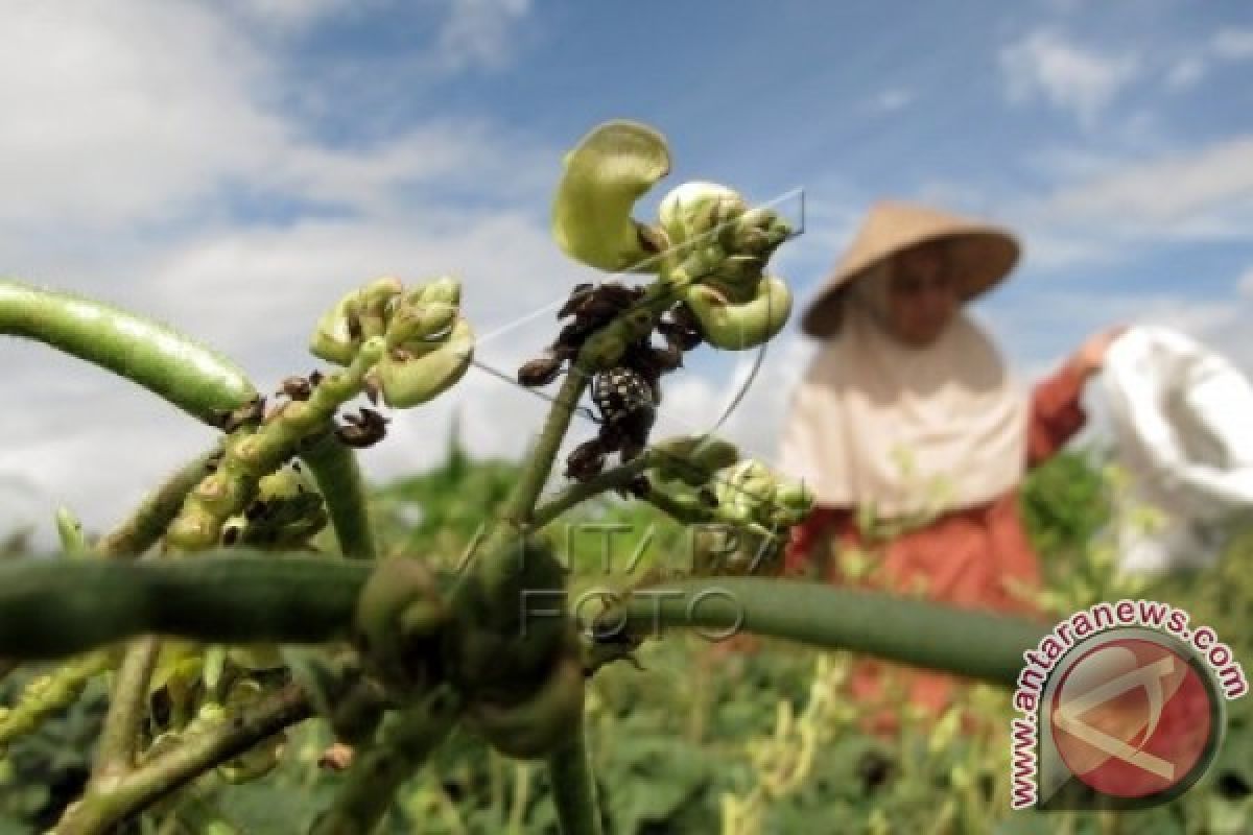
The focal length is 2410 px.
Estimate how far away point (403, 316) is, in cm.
146.1
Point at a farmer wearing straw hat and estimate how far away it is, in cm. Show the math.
Position in the image: (921, 427)
Opposite edges: (917, 206), (925, 709)
Size in pixels = √((925 − 917)² + (709 − 206)²) = 503 px
Physical size ≈ 101.5 cm
Depth = focal length × physical size ÷ size in pixels = 2410 × 101.5 ÷ 503 = 486.3 cm
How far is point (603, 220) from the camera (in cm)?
148.3
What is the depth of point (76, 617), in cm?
132.0
